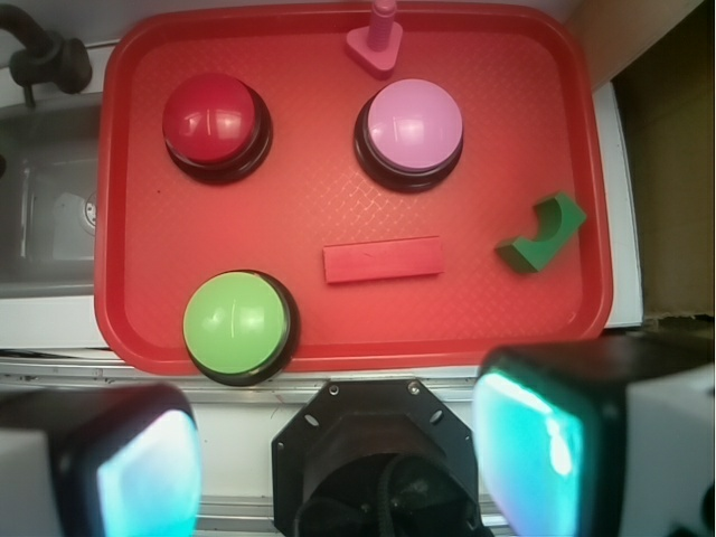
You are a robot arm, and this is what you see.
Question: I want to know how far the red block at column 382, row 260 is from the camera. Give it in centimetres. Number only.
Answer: 28.5

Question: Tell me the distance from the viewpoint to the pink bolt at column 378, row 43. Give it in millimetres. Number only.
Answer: 290

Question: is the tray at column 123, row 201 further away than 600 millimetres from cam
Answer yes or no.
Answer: No.

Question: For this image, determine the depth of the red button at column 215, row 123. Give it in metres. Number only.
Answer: 0.269

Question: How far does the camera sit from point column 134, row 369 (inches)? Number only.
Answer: 11.4

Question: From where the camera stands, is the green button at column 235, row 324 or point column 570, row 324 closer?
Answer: green button at column 235, row 324

